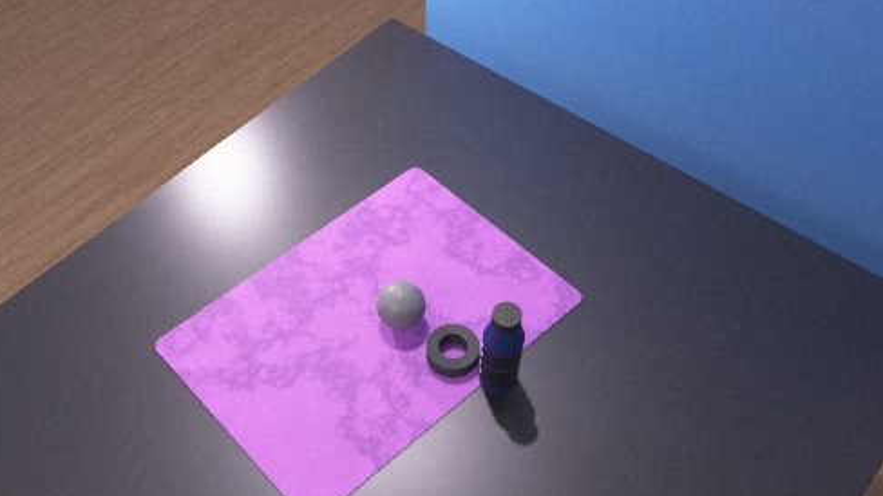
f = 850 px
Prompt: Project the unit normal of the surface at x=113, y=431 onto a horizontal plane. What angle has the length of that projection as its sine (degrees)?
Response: 0 deg

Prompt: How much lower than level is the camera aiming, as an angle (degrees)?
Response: 51 deg

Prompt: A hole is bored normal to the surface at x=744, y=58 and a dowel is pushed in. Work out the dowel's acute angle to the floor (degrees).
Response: 0 deg

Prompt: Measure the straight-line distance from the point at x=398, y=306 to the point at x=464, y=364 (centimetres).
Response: 9.6 cm

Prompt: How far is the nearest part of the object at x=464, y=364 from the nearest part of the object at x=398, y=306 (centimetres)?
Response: 1.8 cm

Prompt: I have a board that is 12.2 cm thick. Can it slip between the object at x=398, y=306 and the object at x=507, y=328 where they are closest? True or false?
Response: false

